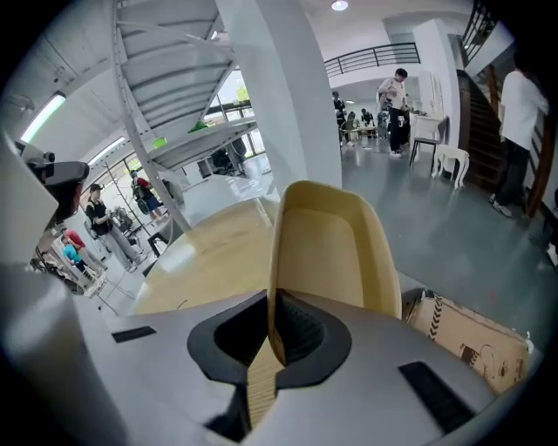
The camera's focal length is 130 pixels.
How far from the camera would you say the table @ (210, 260) is?
Answer:
29.0 centimeters
How far is the spot at pixel (183, 262) from where the picture was taken?
Answer:
30.6 centimeters
What depth does the camera see the spot at pixel (325, 156) at?
Answer:
47.9 centimeters
which of the spot at pixel (272, 153) and the spot at pixel (244, 281) does the camera see from farther away
Answer:
the spot at pixel (272, 153)
Estimate depth: the spot at pixel (386, 168).
Answer:
156.4 centimeters
Quick one: depth of the spot at pixel (212, 281)?
Answer:
24.1 centimeters
Estimate the camera's range to the spot at pixel (336, 174).
Answer:
57.3 centimeters
